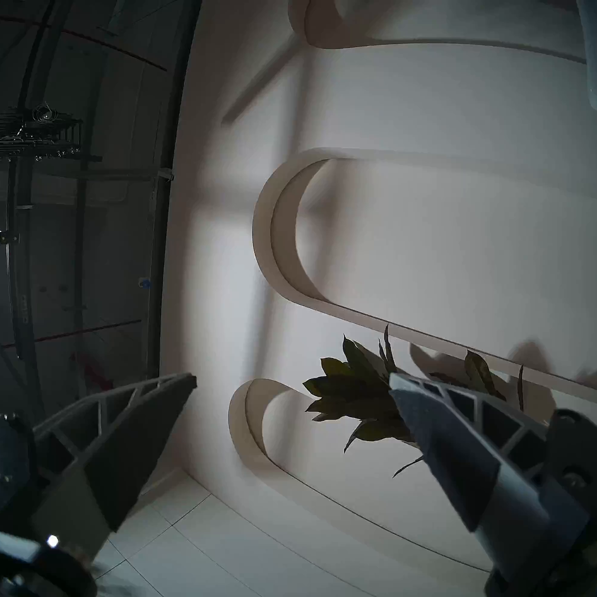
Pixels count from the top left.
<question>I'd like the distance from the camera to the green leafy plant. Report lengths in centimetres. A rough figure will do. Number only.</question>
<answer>114</answer>
